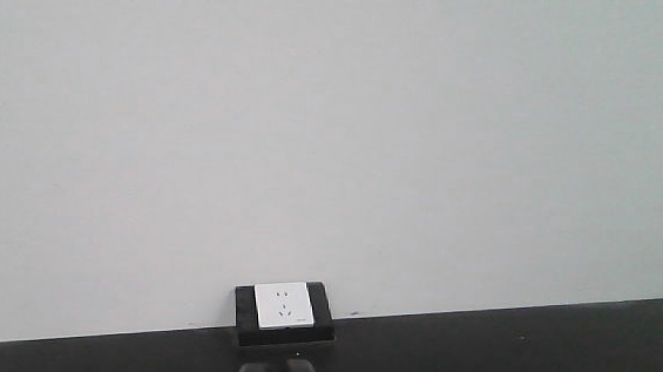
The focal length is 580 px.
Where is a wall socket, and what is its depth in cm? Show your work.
Position in the image: (283, 304)
Edges: (255, 307), (310, 303)
Span in pixels = √((310 - 255)² + (307 - 303)²) = 55 px
Physical span ≈ 8.9 cm
Distance = focal length × physical span / span in pixels = 580 × 8.9 / 55 = 93.9 cm
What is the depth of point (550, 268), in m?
1.025
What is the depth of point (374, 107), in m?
0.908
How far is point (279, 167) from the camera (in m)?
0.915
